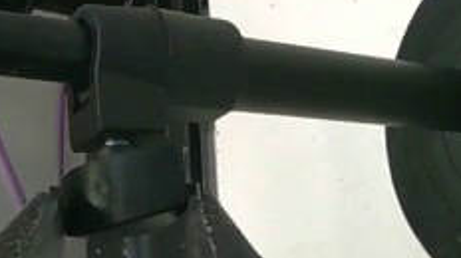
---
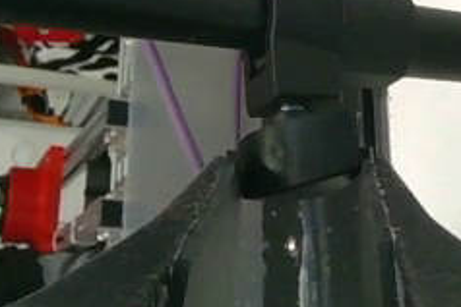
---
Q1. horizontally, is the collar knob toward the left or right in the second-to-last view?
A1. left

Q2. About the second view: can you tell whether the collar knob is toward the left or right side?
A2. right

